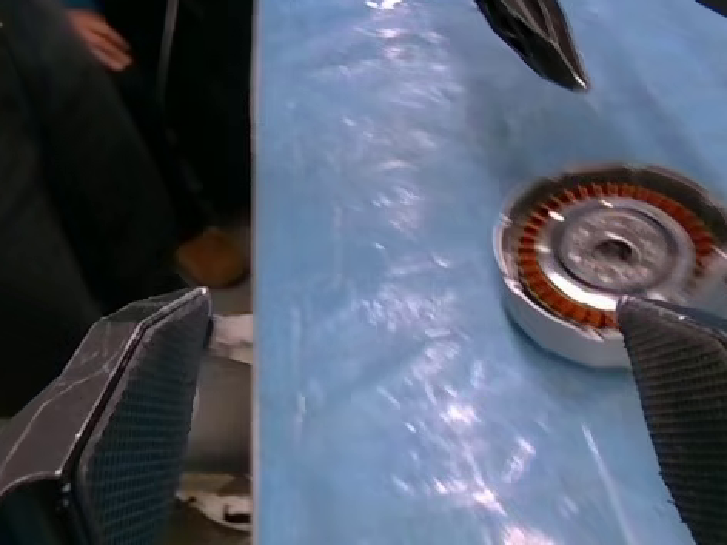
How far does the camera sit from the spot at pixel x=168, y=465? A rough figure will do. 8 cm
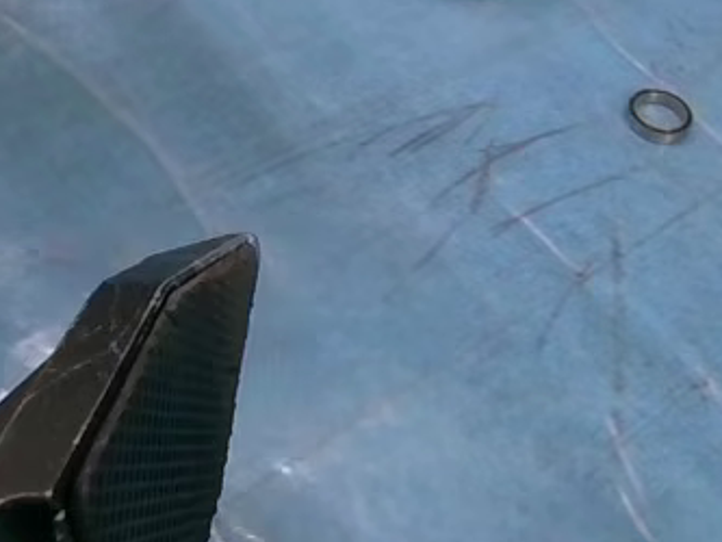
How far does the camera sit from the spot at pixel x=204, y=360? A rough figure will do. 9 cm
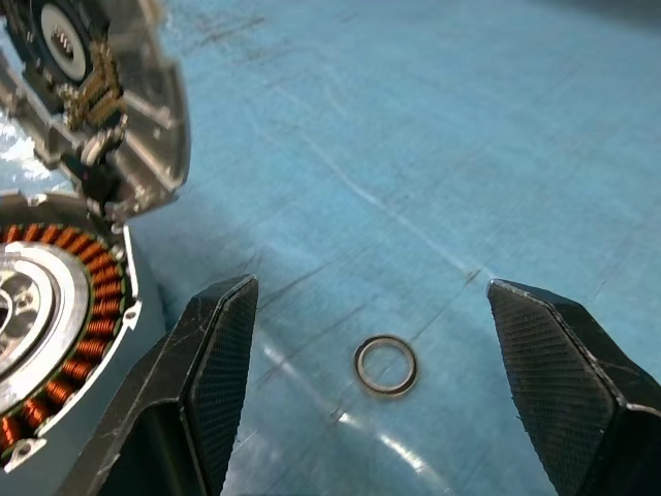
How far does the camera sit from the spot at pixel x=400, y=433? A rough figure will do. 12 cm
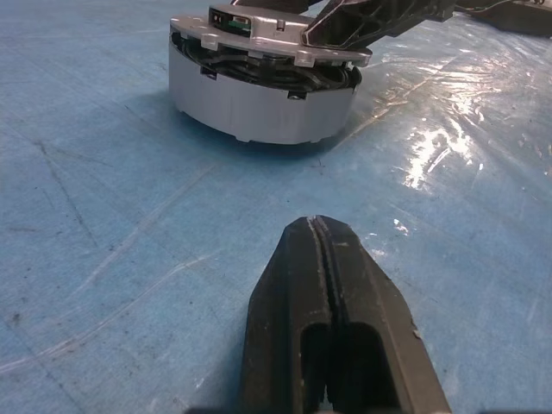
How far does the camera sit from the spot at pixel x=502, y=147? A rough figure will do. 22 cm
